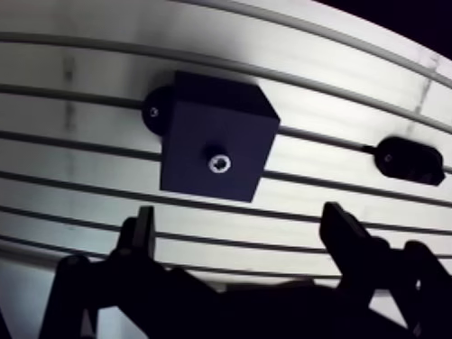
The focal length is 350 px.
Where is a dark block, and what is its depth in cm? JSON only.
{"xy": [224, 120], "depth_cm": 23.2}
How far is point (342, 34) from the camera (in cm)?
26.5
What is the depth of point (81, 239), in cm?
39.1
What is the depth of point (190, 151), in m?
0.24
